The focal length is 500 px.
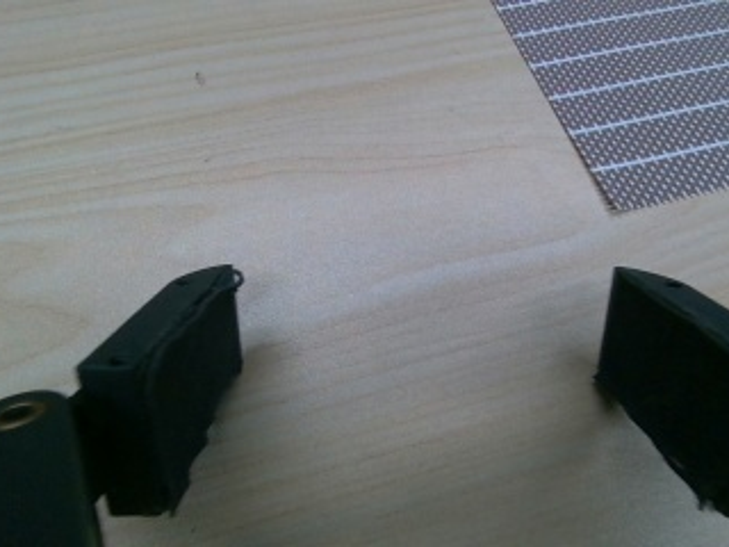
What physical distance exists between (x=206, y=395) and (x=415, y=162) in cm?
7.6

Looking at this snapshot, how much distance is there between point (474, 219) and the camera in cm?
11.7

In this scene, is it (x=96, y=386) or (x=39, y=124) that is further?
(x=39, y=124)

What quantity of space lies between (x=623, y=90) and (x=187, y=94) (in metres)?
0.120

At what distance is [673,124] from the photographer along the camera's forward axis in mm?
128

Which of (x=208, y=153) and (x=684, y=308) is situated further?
(x=208, y=153)

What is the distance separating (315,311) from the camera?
108 mm

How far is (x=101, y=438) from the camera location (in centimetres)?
6.5

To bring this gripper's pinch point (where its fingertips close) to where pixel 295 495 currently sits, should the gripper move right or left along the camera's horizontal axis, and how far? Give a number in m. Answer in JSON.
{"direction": "left", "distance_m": 0.026}

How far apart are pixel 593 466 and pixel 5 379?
11.9 cm

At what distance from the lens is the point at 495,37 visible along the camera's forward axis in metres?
0.144

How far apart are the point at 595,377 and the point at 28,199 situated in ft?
0.452

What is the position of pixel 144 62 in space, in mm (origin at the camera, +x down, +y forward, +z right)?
(-60, 143, -63)

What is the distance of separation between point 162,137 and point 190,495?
8.8cm

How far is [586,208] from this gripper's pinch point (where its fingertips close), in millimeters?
47

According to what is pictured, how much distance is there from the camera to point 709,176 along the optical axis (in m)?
0.120

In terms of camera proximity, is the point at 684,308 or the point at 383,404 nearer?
the point at 684,308

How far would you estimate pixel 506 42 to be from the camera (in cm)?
14.3

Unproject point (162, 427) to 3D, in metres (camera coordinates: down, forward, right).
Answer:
(0.020, 0.065, -0.026)

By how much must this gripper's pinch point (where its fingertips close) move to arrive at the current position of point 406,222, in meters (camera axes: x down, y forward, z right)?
(-0.020, 0.004, -0.003)

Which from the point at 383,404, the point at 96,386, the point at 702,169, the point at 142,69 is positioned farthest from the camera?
the point at 142,69

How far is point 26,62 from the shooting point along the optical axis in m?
0.145

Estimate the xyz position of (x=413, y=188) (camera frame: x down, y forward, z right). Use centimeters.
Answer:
(-2.1, 12.1, 1.2)

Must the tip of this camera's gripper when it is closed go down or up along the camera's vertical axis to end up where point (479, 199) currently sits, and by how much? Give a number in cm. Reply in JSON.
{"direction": "up", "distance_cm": 2.5}

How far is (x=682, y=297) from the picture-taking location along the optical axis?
0.240 feet

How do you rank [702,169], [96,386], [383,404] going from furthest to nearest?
[702,169]
[383,404]
[96,386]

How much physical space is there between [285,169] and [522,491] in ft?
0.294
